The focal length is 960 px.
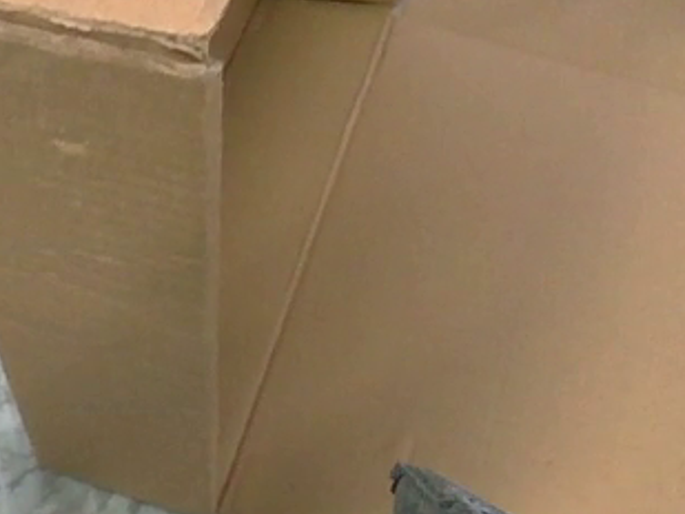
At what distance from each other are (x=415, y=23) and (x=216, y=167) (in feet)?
0.979

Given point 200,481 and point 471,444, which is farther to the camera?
point 471,444

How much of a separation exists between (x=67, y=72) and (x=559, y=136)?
298 millimetres

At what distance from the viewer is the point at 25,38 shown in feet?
0.506

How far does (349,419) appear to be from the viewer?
326 mm

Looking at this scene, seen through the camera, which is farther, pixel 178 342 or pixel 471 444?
pixel 471 444

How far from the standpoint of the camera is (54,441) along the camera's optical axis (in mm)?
268

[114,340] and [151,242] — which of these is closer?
[151,242]

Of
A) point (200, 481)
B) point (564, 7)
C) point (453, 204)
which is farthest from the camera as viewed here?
point (564, 7)

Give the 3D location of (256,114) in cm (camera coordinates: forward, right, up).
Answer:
(40.2, -3.7, 5.8)

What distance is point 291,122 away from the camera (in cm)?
40.2

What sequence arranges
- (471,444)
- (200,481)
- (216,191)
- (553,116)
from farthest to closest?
(553,116) > (471,444) > (200,481) > (216,191)

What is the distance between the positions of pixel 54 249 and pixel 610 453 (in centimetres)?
21.8

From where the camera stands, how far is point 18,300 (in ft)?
0.695

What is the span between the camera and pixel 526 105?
0.433 m

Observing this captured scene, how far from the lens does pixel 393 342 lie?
1.144ft

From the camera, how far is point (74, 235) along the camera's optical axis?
0.620ft

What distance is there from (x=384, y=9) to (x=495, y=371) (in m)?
0.186

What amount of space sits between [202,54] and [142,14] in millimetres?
12

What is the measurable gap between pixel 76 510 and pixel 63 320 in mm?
100

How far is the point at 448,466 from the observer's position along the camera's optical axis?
324 mm

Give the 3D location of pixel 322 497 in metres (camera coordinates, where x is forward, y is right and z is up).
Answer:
(0.307, -0.007, -0.077)

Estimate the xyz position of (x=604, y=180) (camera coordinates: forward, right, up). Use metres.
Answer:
(0.414, 0.101, 0.029)
